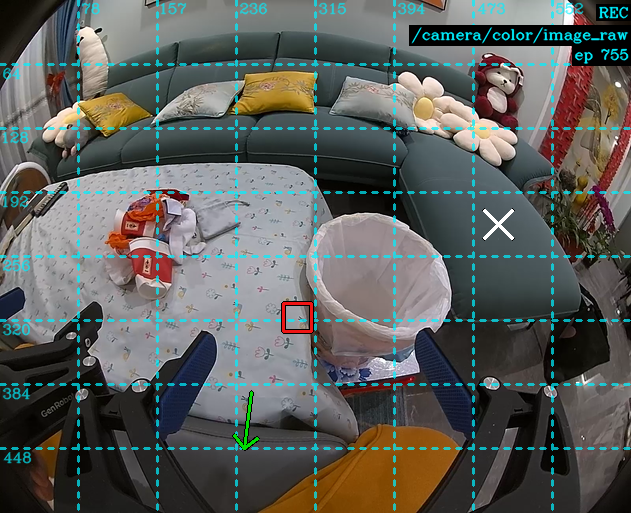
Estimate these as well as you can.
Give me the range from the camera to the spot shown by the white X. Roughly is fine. 65cm
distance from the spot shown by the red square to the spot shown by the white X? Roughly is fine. 75cm
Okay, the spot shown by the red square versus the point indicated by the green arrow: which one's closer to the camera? the point indicated by the green arrow
